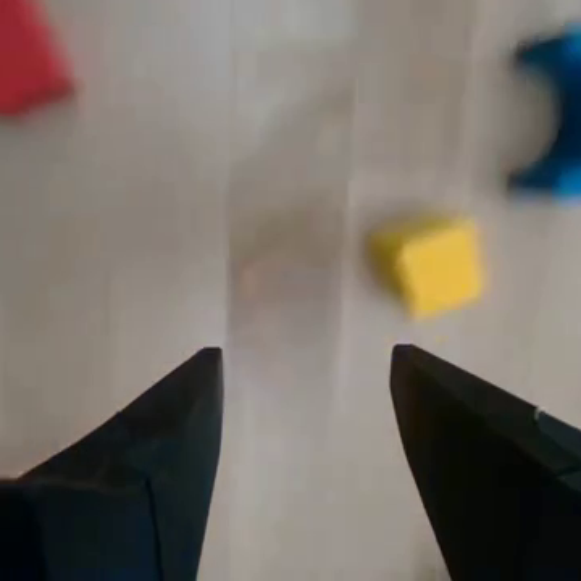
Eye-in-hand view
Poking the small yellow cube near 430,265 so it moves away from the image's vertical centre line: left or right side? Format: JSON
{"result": "left"}

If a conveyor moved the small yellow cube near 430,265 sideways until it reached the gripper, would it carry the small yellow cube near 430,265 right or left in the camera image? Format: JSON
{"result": "left"}

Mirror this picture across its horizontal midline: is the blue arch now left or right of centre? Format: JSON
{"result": "right"}

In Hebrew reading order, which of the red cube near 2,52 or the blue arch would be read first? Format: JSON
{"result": "the blue arch"}

